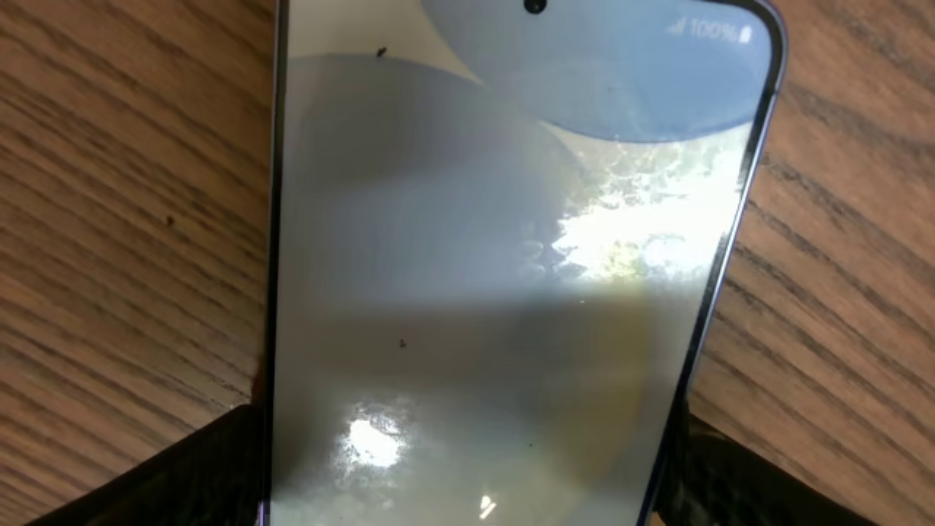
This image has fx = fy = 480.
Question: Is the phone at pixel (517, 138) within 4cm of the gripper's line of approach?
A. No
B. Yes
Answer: A

